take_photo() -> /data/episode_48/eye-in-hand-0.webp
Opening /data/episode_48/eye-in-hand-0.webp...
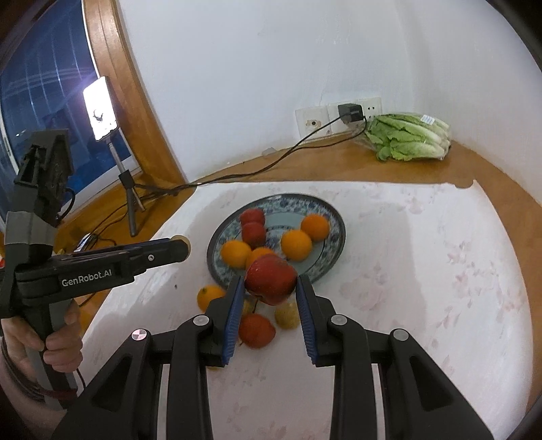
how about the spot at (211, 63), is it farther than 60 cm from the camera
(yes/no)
No
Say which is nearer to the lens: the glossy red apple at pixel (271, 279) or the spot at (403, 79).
glossy red apple at pixel (271, 279)
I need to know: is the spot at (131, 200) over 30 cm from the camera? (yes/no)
Yes
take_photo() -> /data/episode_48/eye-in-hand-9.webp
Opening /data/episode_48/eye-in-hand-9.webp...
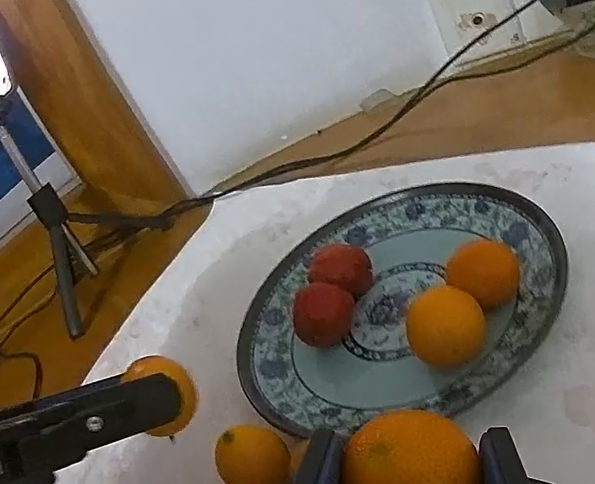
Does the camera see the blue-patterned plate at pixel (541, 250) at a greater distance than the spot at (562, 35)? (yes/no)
No
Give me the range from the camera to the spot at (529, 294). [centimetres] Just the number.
20.5
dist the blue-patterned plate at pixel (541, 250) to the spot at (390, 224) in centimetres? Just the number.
10.5
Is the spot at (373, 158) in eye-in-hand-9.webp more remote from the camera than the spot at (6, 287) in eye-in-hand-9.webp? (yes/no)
No
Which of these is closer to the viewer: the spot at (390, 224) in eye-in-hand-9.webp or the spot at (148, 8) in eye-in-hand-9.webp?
spot at (390, 224) in eye-in-hand-9.webp
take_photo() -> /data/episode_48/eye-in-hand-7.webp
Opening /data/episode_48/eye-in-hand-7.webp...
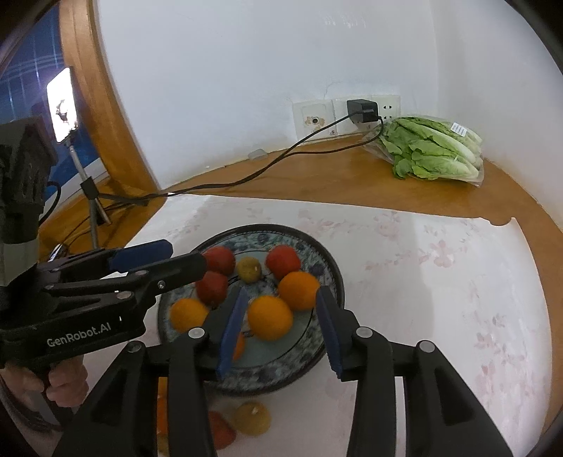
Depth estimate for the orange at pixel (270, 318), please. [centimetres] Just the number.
14.6
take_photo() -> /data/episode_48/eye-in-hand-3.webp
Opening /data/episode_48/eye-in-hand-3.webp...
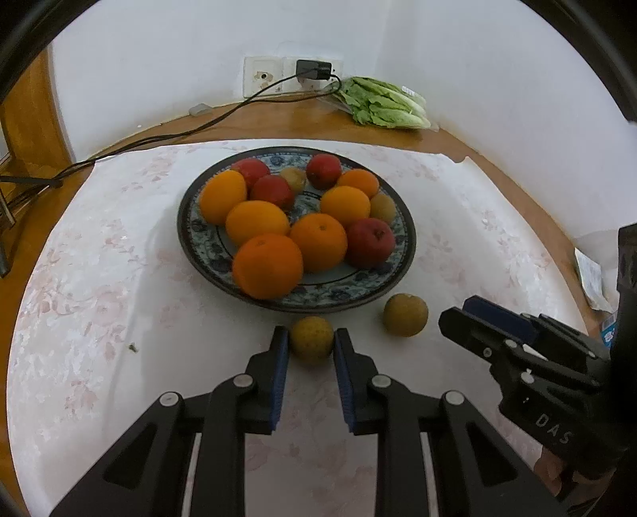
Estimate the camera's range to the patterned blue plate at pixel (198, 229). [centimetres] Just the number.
15.2
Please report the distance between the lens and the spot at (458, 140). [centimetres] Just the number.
45.1
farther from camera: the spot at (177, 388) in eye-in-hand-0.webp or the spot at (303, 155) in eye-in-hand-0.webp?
spot at (303, 155) in eye-in-hand-0.webp
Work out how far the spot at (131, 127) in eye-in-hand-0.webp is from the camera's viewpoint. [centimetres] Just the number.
38.4
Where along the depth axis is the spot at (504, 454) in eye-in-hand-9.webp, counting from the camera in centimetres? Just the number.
9.1
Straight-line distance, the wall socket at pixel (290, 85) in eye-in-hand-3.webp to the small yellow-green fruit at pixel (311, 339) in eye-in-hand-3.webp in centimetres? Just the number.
51.5
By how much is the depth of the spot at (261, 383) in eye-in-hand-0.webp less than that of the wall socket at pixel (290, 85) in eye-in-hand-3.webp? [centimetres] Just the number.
25.7
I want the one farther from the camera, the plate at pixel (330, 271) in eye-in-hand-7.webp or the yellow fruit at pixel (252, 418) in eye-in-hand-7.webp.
plate
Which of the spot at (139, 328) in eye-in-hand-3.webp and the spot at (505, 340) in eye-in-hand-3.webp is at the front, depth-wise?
spot at (505, 340) in eye-in-hand-3.webp
